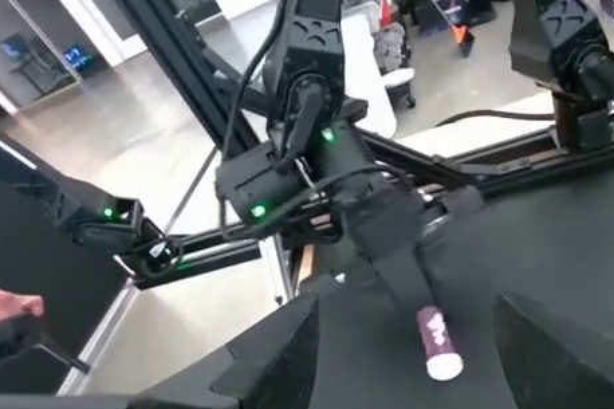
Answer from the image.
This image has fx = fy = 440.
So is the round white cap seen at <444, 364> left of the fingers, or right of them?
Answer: right
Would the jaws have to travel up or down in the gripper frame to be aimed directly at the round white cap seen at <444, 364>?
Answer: down
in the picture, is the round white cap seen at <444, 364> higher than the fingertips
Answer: no
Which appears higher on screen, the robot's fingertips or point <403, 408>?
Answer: the robot's fingertips
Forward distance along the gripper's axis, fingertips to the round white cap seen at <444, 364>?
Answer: 20.2 cm
